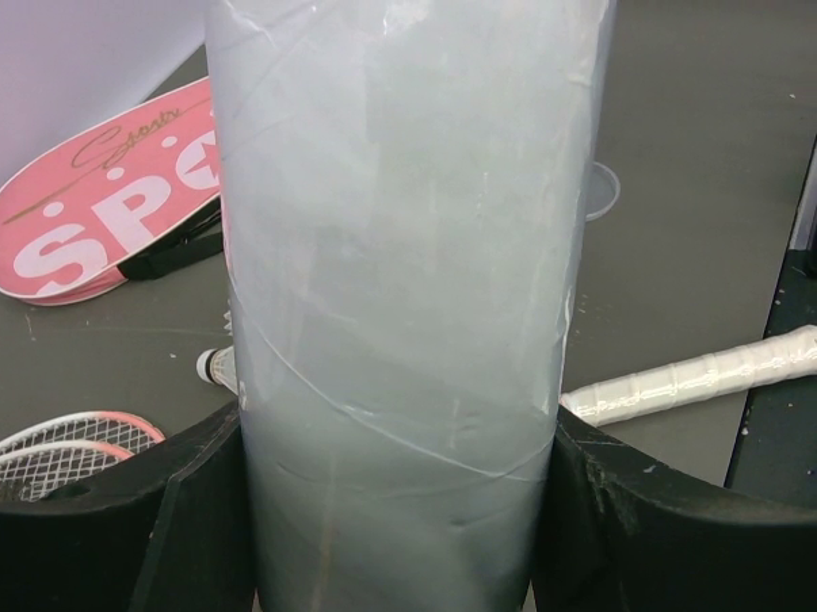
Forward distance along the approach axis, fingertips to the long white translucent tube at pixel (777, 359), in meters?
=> 0.110 m ahead.
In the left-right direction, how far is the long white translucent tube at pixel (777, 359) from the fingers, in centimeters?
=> About 23.3 cm to the right, I think.
